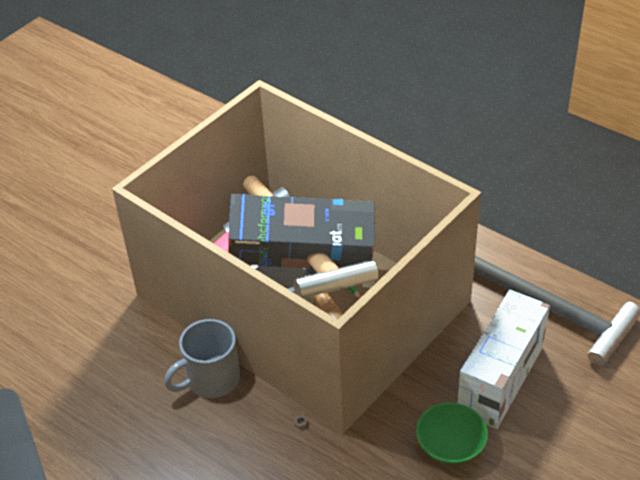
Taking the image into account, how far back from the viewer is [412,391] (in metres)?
1.536

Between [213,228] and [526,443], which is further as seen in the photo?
[213,228]

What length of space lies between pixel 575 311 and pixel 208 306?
0.522m

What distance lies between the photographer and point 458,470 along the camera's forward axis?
4.742 ft

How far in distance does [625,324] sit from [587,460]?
0.736 ft

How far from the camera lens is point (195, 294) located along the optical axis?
1.542 m

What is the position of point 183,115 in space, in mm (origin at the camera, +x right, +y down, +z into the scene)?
(-241, -220, 1972)

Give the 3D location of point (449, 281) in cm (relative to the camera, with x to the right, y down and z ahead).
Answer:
(17.9, 5.7, 154.5)

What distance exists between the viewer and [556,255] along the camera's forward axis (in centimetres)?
295.4

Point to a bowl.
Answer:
[451,433]

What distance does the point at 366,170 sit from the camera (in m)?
1.613

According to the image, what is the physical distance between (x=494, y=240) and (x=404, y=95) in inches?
69.87

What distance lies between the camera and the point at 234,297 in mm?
1468

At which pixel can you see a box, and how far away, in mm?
[300,230], 1485 mm

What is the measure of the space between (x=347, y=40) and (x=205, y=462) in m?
2.398

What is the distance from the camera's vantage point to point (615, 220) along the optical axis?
9.962ft

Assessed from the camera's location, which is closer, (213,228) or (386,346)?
(386,346)

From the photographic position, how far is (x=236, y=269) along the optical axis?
1.418m
